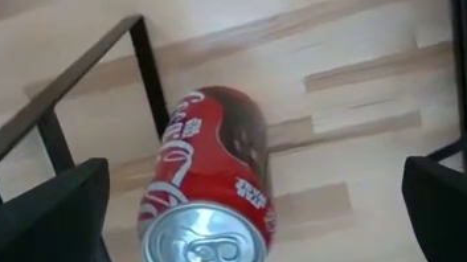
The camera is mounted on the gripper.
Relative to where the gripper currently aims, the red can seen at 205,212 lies two centimetres left and five centimetres down.
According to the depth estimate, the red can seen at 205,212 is eighteen centimetres from the camera.
